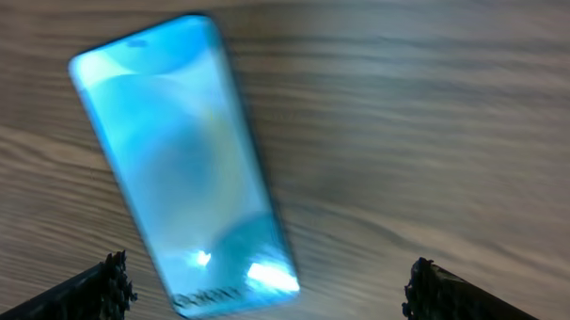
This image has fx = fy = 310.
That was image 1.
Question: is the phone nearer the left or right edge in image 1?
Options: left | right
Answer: left

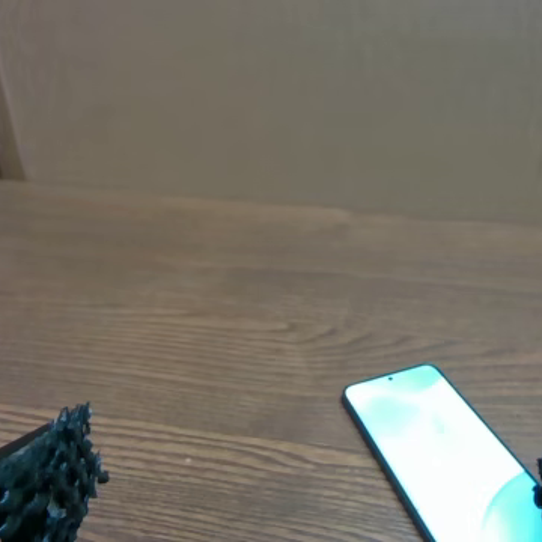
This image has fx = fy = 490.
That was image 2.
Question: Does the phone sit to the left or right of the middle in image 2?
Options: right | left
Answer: right

